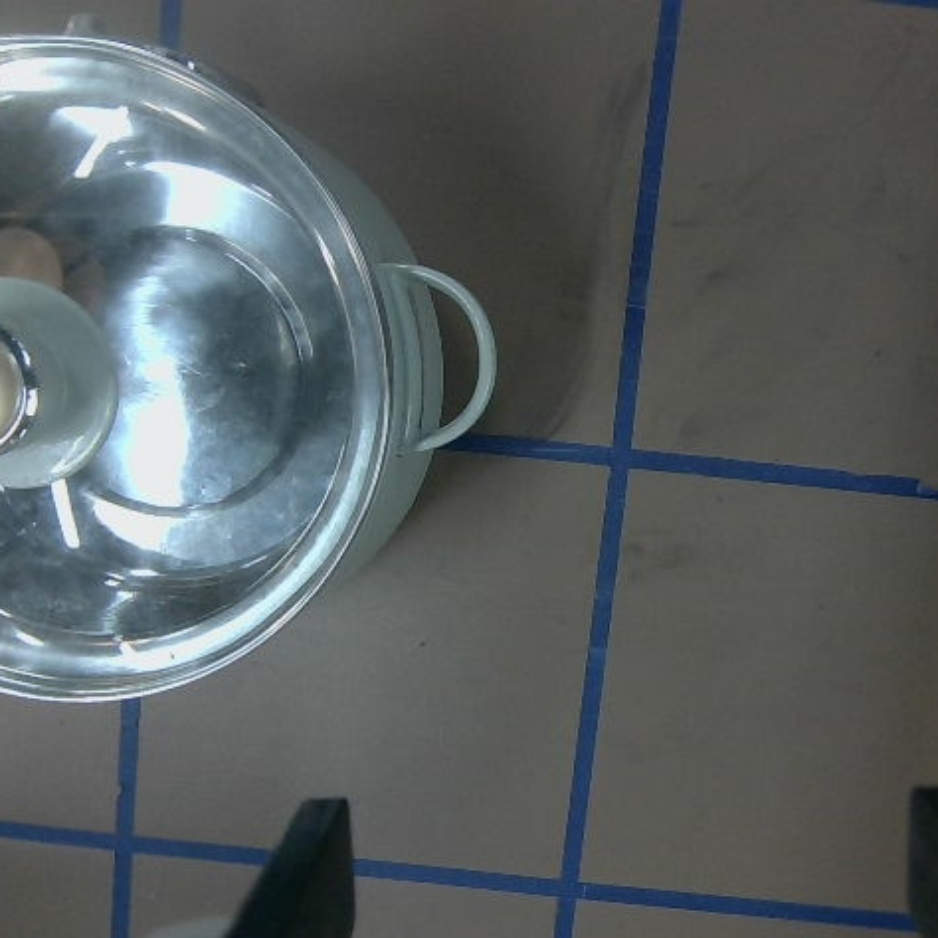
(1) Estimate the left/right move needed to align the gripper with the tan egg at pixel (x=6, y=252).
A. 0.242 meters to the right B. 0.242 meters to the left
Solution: B
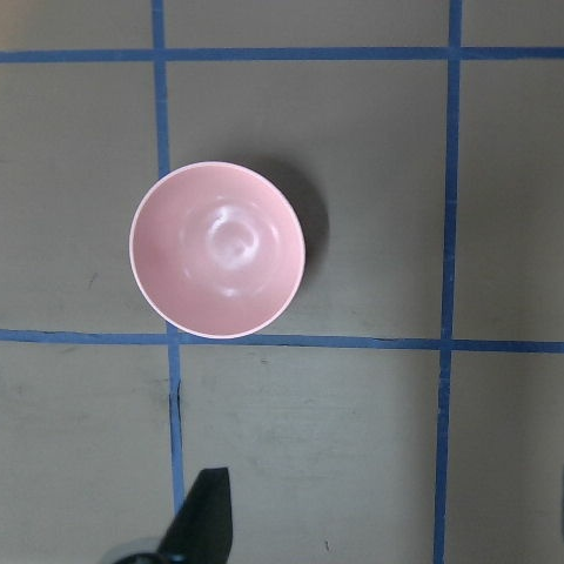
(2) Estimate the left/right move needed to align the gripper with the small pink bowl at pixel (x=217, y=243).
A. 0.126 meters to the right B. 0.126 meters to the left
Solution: B
